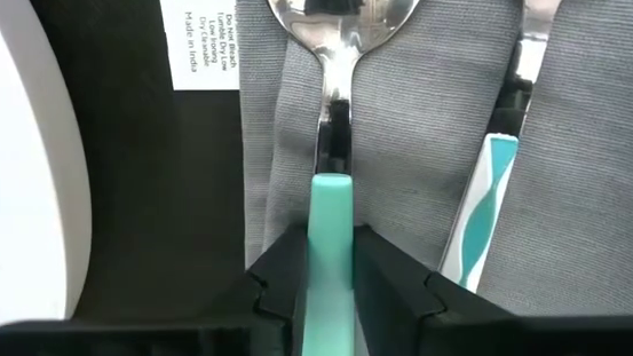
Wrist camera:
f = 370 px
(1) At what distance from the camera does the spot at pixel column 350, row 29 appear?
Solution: 3.3 inches
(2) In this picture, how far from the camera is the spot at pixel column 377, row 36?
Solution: 3.4 inches
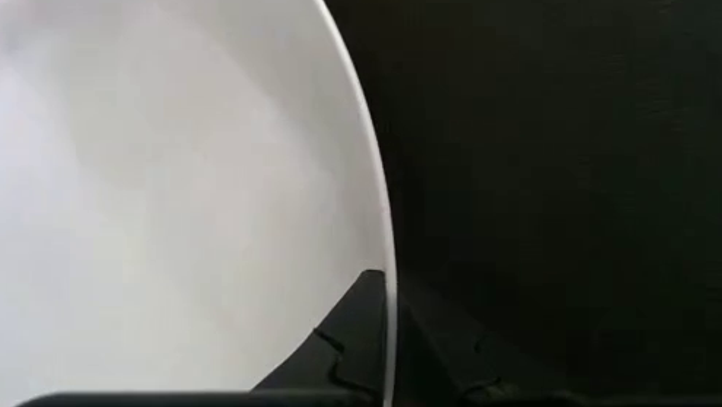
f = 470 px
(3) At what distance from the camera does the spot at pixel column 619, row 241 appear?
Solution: 4.5 inches
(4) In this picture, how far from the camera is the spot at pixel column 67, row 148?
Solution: 6.4 inches
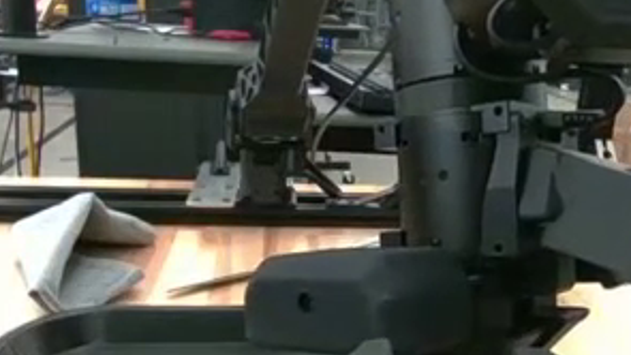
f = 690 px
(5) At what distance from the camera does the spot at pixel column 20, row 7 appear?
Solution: 43.8 inches
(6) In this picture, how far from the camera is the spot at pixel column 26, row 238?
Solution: 23.2 inches
